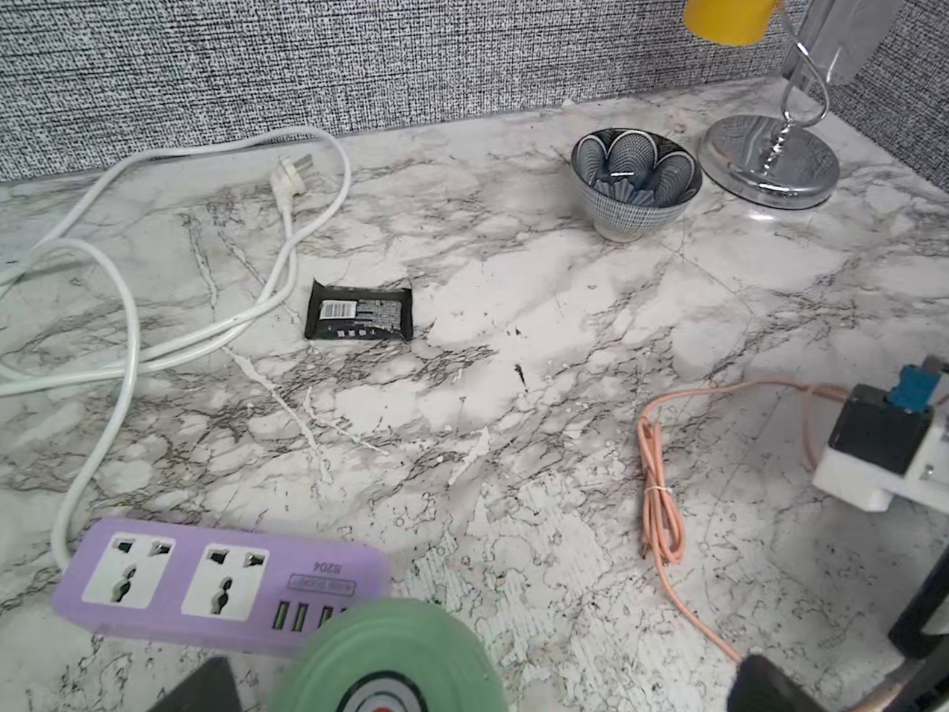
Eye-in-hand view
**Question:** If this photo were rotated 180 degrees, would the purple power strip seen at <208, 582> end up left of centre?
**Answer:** no

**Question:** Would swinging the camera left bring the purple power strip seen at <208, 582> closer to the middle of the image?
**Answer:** yes

